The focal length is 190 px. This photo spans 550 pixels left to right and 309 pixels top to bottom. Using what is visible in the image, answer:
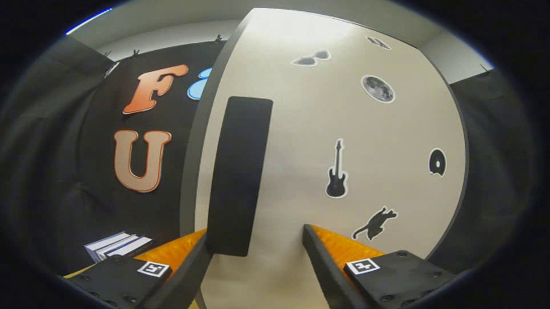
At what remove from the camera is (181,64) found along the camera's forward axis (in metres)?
0.778

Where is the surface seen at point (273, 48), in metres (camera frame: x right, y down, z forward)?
(0.002, -0.164, 0.212)

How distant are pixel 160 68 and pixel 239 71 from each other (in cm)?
90.2

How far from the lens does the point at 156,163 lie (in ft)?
2.122

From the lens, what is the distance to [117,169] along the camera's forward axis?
0.613m

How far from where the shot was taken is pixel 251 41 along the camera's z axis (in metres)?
0.214

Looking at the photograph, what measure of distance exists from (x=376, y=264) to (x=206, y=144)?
180mm

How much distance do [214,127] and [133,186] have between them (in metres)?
0.712

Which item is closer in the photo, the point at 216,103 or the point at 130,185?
the point at 216,103

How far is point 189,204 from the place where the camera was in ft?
0.541

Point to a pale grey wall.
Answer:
(187,11)

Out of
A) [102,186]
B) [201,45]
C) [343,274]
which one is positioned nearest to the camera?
[343,274]

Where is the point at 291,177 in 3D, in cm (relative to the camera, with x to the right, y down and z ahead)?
(1.6, 2.5, 17.7)

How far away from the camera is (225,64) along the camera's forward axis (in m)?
0.199

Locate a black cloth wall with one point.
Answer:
(79,142)

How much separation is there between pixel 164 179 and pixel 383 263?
76.0 cm

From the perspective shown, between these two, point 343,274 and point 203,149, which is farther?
point 203,149

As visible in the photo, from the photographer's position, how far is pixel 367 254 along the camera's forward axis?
9.0 cm

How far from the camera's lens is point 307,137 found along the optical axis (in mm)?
186
